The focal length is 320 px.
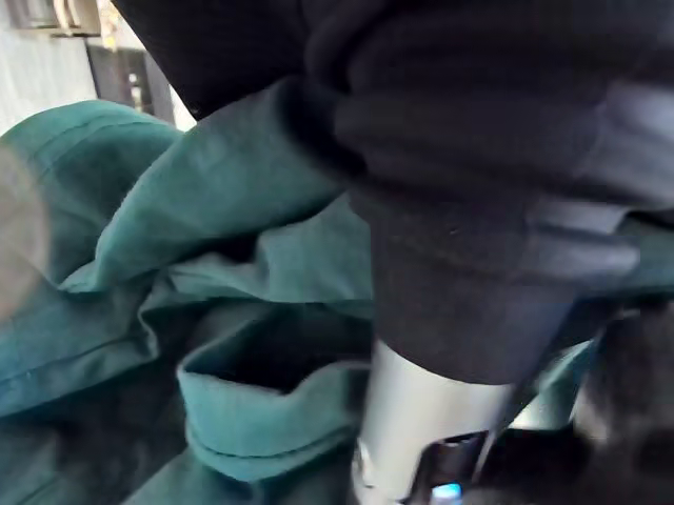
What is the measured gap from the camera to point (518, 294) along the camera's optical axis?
6.4 cm

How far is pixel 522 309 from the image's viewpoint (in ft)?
0.217

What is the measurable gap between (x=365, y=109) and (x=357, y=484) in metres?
0.103

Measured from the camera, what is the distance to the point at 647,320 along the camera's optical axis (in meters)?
0.076

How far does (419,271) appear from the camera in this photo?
67mm

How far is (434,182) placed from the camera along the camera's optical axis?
0.063m

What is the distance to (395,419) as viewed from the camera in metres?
0.079

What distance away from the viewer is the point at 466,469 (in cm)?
8.3

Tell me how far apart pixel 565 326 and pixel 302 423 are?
0.073m

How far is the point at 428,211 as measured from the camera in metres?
0.063

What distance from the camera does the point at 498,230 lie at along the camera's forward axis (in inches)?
2.37

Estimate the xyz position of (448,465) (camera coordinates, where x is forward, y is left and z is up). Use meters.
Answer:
(0.081, -0.026, -0.051)

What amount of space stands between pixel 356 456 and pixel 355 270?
53mm

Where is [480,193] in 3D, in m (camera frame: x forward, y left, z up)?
(0.061, -0.025, 0.014)

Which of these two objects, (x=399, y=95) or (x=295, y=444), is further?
(x=295, y=444)

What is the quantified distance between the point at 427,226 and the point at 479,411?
0.047m

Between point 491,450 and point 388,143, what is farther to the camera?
point 491,450

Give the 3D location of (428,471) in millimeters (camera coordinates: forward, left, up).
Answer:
(82, -21, -53)

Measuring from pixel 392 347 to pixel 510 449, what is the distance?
0.060 meters

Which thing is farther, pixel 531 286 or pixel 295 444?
pixel 295 444
